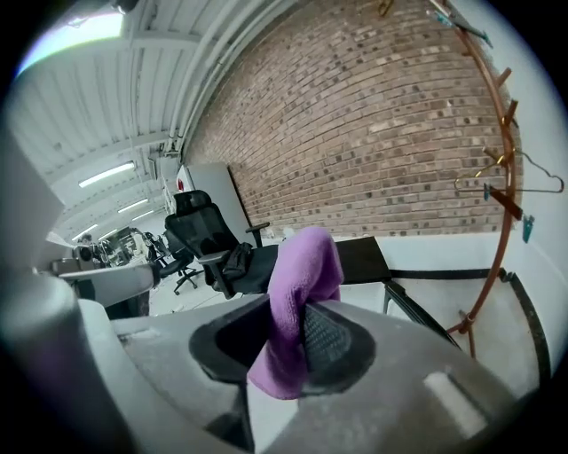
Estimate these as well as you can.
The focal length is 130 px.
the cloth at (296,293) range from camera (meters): 0.086
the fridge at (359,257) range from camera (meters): 0.559
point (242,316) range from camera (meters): 0.069
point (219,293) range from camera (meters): 1.410
